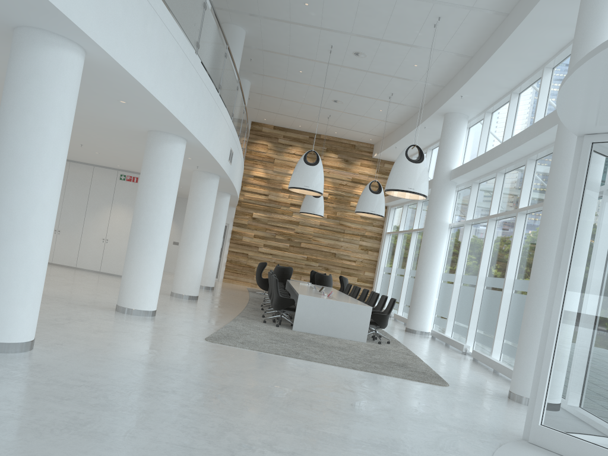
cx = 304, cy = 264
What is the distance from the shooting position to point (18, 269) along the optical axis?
5055 millimetres

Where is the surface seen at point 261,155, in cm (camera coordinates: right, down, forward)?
(-175, -447, 2165)

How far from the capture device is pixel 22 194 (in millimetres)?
5011

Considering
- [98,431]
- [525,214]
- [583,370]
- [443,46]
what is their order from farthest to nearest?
1. [443,46]
2. [525,214]
3. [583,370]
4. [98,431]

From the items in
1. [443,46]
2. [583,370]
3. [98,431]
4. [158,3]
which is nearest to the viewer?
[98,431]

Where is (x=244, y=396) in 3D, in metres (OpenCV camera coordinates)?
(-0.57, 1.27, 5.06)

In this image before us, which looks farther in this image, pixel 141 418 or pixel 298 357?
pixel 298 357

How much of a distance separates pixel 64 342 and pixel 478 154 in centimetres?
1123

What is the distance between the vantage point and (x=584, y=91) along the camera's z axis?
424 cm

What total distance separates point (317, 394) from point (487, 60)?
8474mm

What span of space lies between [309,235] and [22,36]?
17007 millimetres

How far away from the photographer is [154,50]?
6.39m

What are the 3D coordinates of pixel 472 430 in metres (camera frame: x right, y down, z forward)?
(1.72, 1.69, 5.36)

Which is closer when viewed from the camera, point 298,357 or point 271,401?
point 271,401

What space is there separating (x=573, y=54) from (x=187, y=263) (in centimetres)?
889

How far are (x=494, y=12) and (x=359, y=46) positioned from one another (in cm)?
348

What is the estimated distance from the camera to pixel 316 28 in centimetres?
1203

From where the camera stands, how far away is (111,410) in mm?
4013

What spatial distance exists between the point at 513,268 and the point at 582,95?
6.65m

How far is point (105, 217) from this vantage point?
15.3 meters

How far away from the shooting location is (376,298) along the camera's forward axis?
12457mm

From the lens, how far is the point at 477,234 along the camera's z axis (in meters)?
13.2

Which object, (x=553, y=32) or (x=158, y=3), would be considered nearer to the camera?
(x=158, y=3)
